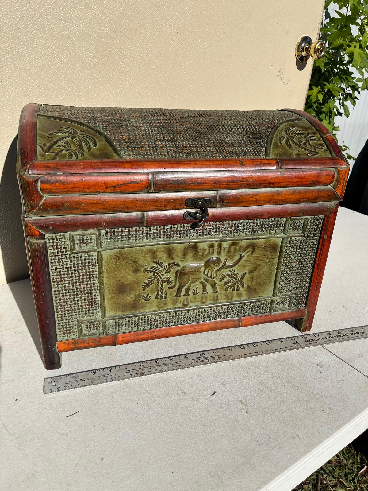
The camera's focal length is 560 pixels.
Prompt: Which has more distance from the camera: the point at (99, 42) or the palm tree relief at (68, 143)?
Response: the point at (99, 42)

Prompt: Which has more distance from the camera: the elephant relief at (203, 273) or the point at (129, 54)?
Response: the point at (129, 54)

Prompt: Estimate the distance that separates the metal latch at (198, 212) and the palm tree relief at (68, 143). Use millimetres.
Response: 216 mm

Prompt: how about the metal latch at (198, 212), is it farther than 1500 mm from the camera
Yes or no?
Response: no

